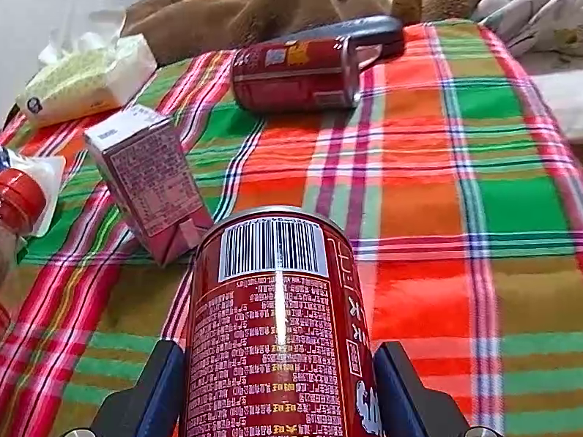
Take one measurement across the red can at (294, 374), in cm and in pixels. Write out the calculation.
True size ≈ 4.4 cm
Edge pixels: (188, 374), (373, 374)
Size in pixels = 373 - 188 = 185 px
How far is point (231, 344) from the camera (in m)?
0.101
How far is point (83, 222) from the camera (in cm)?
28.4
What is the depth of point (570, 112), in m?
0.434
